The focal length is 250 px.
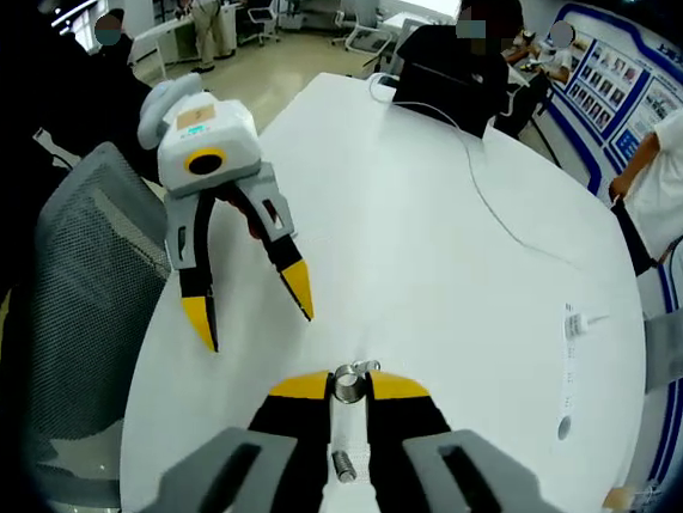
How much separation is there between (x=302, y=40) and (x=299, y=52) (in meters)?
0.706

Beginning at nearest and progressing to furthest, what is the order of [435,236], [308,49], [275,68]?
[435,236], [275,68], [308,49]

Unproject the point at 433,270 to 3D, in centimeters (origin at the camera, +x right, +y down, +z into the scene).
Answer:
(11.4, 1.8, 29.7)

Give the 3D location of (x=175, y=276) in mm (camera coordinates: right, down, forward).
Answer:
(-196, 24, 251)

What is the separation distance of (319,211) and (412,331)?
18.4cm

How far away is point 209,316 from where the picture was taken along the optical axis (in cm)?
17.8

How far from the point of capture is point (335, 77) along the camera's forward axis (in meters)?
0.522

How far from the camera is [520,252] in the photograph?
0.334 meters

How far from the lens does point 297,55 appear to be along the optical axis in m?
2.250

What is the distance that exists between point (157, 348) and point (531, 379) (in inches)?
18.33

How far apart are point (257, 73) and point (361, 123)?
2359 mm

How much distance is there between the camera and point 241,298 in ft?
0.827

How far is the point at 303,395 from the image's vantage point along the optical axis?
0.080 metres

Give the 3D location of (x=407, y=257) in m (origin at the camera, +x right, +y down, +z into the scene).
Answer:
(0.080, 0.002, 0.302)

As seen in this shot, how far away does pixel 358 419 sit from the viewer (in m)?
0.210

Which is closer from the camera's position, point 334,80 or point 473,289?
point 473,289

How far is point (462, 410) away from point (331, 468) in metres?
0.153

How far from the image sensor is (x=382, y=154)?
386mm

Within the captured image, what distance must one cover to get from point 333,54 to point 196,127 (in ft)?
10.740

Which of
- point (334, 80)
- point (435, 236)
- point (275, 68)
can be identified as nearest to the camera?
point (435, 236)

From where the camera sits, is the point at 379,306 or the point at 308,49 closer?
the point at 379,306

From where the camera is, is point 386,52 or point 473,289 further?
point 386,52

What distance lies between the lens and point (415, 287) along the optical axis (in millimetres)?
284
